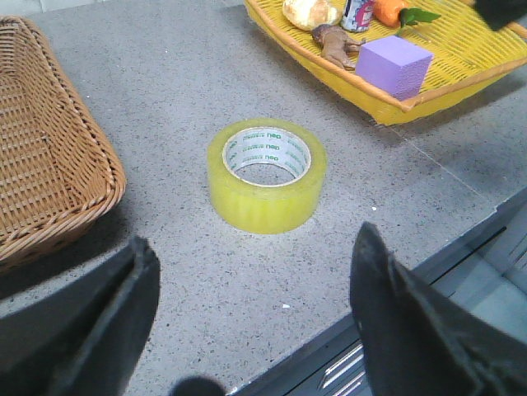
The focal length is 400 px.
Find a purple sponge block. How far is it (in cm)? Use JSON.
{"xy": [392, 63], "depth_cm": 44.4}
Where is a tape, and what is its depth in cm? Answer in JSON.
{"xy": [257, 208], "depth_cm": 34.4}
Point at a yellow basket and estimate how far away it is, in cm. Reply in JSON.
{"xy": [474, 55], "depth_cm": 58.0}
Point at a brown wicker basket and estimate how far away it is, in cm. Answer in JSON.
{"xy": [62, 179], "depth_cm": 37.9}
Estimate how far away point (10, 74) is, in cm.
48.7
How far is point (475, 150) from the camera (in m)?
0.465
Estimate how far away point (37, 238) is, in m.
0.275
